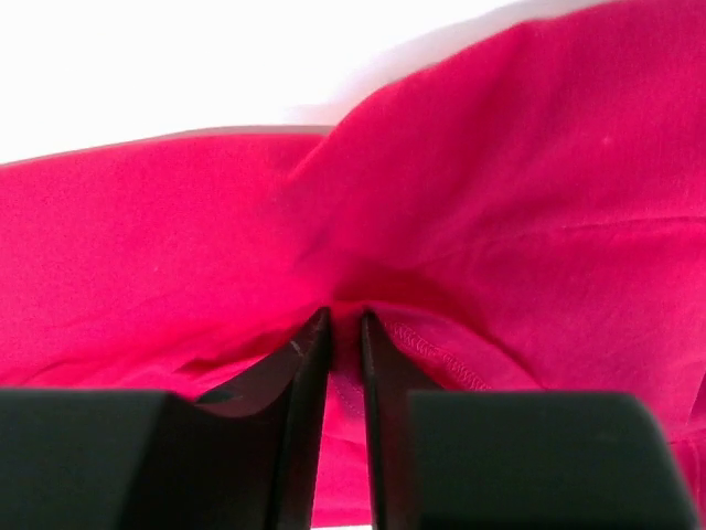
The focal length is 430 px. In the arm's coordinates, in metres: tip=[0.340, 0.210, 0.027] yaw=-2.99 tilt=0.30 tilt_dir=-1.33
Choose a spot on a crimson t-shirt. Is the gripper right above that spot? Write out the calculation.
Crimson t-shirt: at (496, 198)
Going straight down, the gripper lands at: (345, 317)
Offset right in the image ≈ 0.046 m
Offset up in the image ≈ 0.044 m
Image right, in the arm's axes = (cos(yaw), sin(yaw)) = (cos(-2.99), sin(-2.99)) = (-0.989, -0.151)
Image up, in the arm's axes = (-sin(yaw), cos(yaw)) = (0.151, -0.989)
Move = offset right × image right + offset up × image up = 0.046 × (-0.989, -0.151) + 0.044 × (0.151, -0.989) = (-0.039, -0.050) m
Goal = tip + move = (0.340, 0.210) + (-0.039, -0.050) = (0.301, 0.160) m
Distance to move = √((-0.039)² + (-0.050)²) = 0.063 m
Lined up (within 0.02 m)? 0.063 ≥ 0.02, so no
